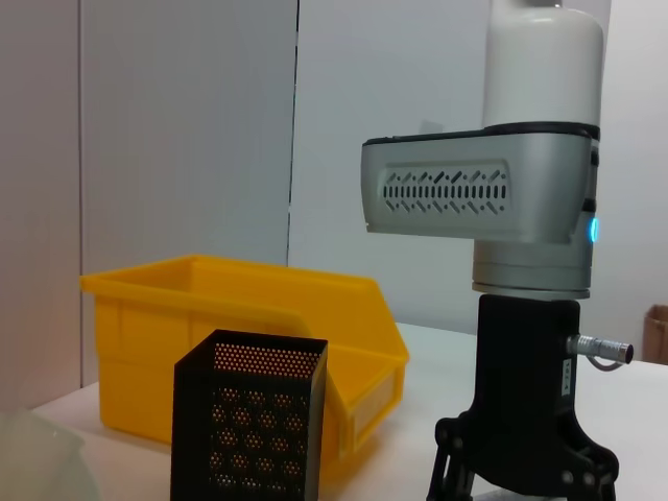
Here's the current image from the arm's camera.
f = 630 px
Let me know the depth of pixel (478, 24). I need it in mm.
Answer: about 818 mm
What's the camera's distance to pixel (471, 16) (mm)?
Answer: about 821 mm
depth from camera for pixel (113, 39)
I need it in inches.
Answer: about 22.5 in
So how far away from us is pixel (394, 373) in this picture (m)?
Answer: about 0.497 m
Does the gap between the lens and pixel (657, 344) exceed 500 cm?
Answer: no
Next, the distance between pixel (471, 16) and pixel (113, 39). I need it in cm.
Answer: about 46.4 cm
